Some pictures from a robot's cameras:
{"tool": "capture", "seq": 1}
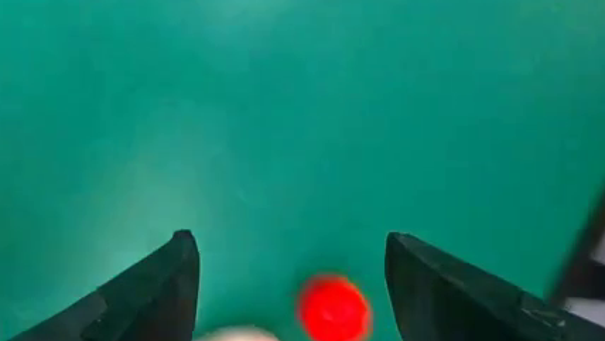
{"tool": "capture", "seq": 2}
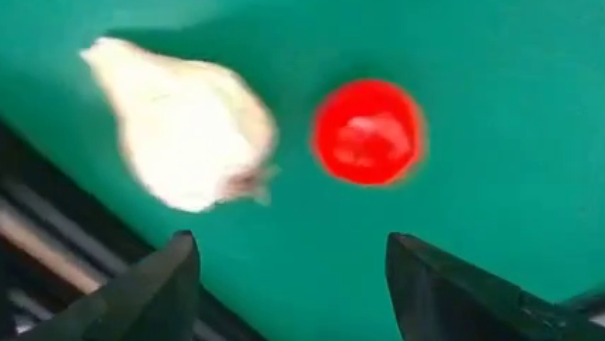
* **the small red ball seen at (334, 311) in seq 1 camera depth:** 8 inches.
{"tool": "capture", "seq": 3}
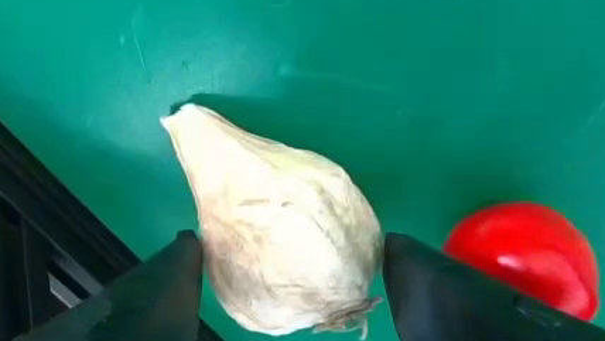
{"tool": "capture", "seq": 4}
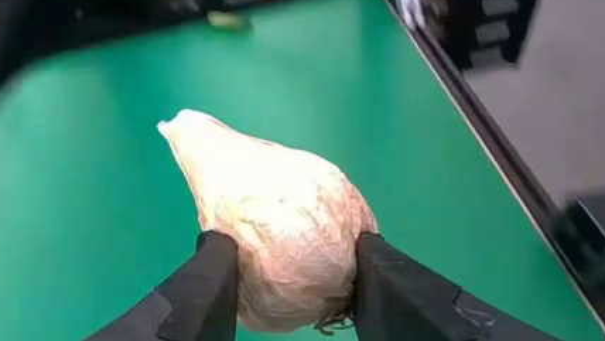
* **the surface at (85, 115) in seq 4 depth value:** 19 inches.
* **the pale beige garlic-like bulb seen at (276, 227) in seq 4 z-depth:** 4 inches.
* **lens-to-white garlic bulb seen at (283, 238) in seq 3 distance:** 4 inches.
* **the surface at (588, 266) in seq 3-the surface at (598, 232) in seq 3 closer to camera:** The surface at (588, 266) in seq 3.
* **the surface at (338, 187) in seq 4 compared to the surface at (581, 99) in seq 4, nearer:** The surface at (338, 187) in seq 4.
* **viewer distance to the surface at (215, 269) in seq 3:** 4 inches.
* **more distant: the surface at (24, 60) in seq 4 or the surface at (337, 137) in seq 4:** The surface at (337, 137) in seq 4.
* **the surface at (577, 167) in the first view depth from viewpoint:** 10 inches.
